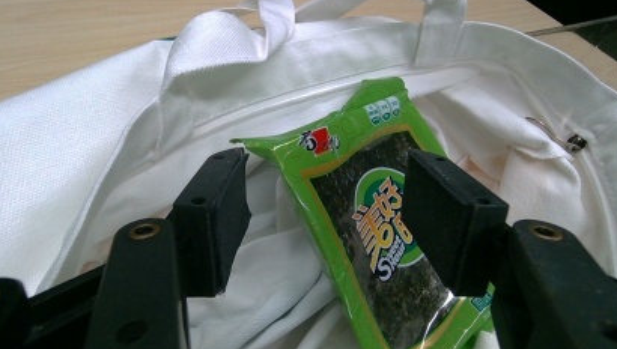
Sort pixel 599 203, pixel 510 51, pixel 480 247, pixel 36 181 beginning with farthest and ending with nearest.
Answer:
1. pixel 510 51
2. pixel 599 203
3. pixel 36 181
4. pixel 480 247

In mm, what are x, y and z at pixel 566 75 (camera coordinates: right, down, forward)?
(148, -56, 187)

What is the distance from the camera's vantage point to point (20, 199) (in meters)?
0.110

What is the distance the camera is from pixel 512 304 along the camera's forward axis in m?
0.070

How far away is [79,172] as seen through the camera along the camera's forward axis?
0.119m

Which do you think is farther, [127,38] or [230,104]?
[127,38]

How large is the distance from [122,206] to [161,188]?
0.017 meters

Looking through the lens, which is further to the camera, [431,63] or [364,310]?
[431,63]

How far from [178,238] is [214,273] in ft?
0.039

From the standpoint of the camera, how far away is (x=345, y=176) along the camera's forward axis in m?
0.155

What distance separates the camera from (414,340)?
147mm

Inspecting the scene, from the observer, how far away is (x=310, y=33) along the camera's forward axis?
191 mm

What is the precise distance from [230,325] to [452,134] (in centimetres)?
19.6

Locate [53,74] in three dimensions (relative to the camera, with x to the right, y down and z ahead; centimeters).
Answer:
(-18.8, -7.4, 23.5)

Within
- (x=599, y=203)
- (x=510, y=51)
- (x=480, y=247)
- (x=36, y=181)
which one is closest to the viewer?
(x=480, y=247)

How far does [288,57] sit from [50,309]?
148mm

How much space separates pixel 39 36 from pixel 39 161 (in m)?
0.209

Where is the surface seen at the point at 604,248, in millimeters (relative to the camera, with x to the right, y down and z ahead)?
(150, 38, 167)

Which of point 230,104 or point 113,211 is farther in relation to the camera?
point 230,104

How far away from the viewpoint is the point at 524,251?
6.6 cm

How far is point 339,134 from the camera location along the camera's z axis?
0.508 ft

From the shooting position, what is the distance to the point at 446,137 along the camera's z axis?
0.795ft

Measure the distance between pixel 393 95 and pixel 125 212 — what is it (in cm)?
14.3
